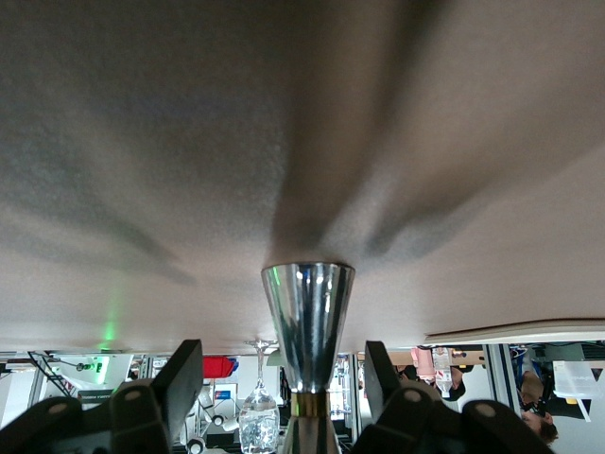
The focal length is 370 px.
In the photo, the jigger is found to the right of the gripper.
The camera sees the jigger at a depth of 142 mm.
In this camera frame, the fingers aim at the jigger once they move up.
